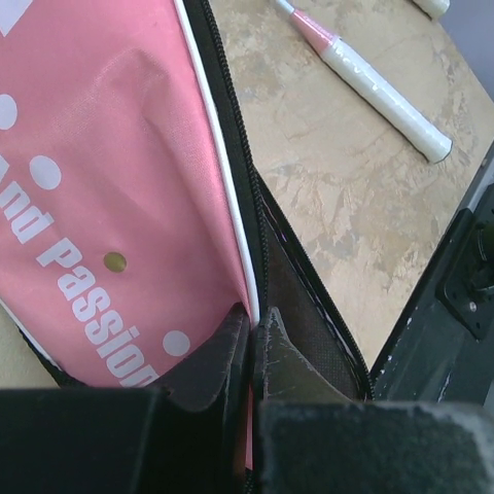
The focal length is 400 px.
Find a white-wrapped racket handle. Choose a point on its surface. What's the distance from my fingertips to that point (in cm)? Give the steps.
Where the fingertips would meet: at (256, 316), depth ~ 14.8 cm
White-wrapped racket handle: at (357, 72), depth ~ 38.3 cm
Ahead = object depth - fingertip depth = 38.3 - 14.8 = 23.5 cm
Right of the fingertips ~ 8.4 cm
Down from the fingertips ~ -19.5 cm
Distance = sqrt(ahead**2 + right**2 + down**2) = sqrt(23.5**2 + 8.4**2 + (-19.5)**2) = 31.7 cm
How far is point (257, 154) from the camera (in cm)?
31.2
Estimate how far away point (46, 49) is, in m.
0.137
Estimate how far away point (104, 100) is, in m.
0.133
